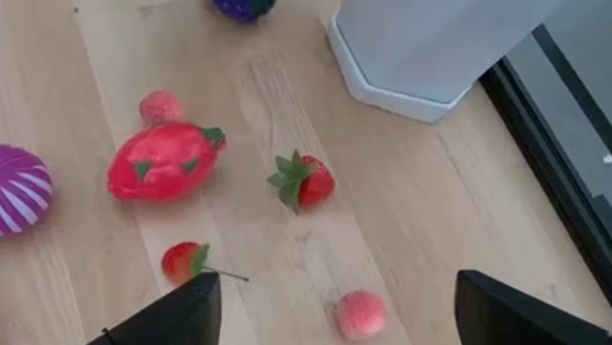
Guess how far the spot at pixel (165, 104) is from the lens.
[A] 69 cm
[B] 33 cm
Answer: B
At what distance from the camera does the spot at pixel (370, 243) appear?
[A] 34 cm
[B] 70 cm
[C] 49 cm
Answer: A
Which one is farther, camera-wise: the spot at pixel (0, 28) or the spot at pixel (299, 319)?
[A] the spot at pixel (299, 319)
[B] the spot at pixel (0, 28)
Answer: B
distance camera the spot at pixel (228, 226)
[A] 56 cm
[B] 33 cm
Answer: B
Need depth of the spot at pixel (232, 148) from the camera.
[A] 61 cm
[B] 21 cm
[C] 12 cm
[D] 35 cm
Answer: D
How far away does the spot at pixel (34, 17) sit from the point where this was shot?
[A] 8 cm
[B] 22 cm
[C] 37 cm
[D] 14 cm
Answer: C
